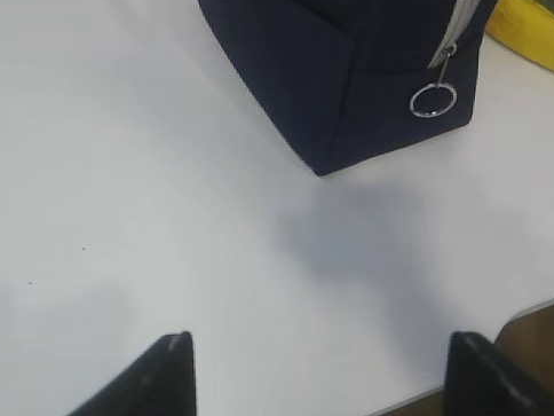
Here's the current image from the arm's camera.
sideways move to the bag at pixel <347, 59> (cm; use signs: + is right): 1.7
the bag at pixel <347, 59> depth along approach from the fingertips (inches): 9.3
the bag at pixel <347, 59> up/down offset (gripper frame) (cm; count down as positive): -4.5
